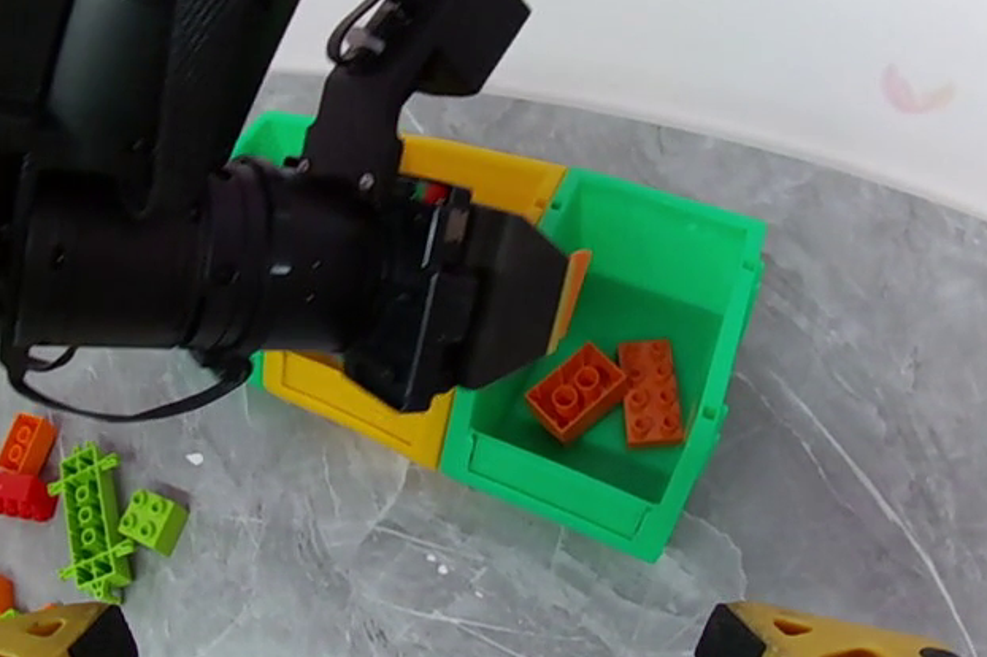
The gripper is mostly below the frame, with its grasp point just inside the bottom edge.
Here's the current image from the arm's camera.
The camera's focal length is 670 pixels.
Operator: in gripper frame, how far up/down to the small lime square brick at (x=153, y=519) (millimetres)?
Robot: 186 millimeters down
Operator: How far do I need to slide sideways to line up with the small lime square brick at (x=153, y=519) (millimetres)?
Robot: 155 millimeters to the left
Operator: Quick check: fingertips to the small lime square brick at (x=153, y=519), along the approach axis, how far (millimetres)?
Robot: about 212 millimeters
